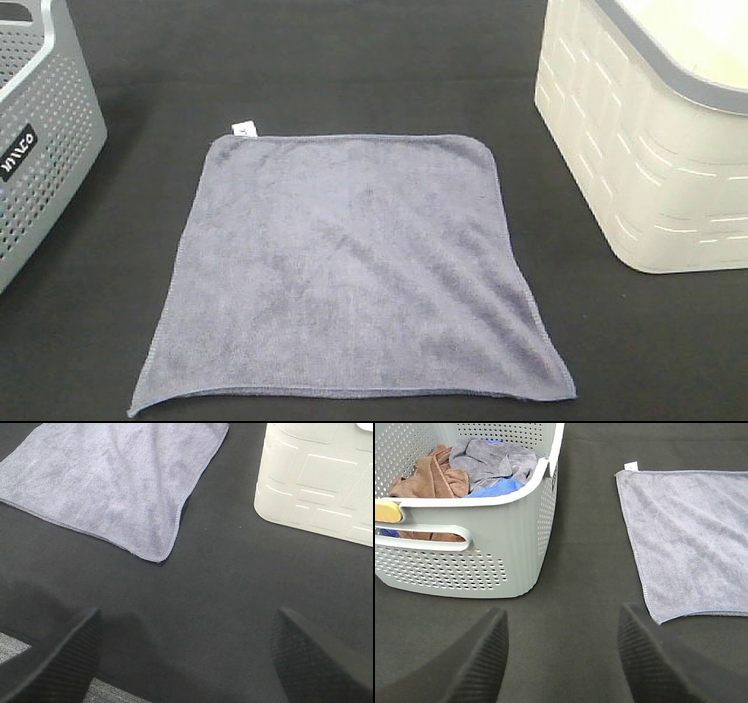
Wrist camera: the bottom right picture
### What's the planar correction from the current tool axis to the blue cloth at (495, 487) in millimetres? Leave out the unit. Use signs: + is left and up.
98, 3

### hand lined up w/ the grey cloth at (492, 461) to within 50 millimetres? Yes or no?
no

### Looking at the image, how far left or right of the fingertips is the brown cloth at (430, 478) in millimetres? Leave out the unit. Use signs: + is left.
209

